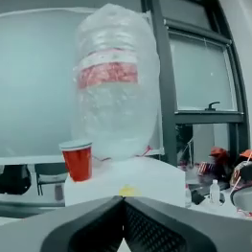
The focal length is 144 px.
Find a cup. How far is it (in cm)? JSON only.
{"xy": [77, 162], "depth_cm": 28.5}
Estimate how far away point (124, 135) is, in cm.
37.0
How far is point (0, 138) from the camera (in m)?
0.859
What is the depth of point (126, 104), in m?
0.362
